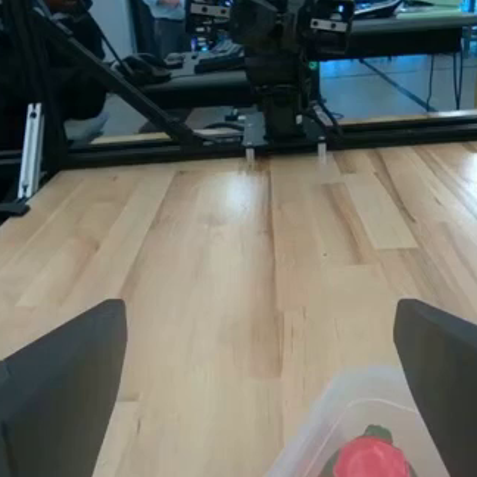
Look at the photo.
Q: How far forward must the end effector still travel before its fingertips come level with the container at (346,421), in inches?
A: 3.3 inches
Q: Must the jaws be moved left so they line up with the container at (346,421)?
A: No
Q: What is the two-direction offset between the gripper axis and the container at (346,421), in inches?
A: Right 1.9 inches / down 4.2 inches
